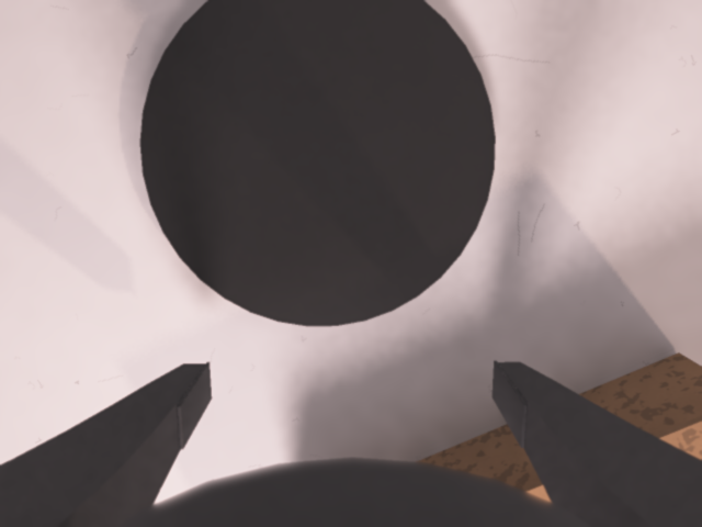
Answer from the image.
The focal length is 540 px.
Operator: Determine whether the coaster seen at (317,154) is positioned at a distance of less than 30 cm from the camera.
Robot: Yes.
Operator: I want to know how far the surface at (487,267) is from the camera. (Unit: centimetres) Number only.
Robot: 14.9
Operator: So how far away from us is the surface at (319,293) in this picture, in centimetres? Number only.
Robot: 14.7
Operator: How far is the surface at (436,419) from me, looking through this camera, in centimetres? Number only.
Robot: 15.8
Operator: If I'm looking through this camera, how far away is the surface at (339,445), in centimetres? Number only.
Robot: 15.9
Operator: Estimate the true distance between the surface at (339,445) and the coaster seen at (317,154). (Unit: centimetres) Number only.
Robot: 8.4
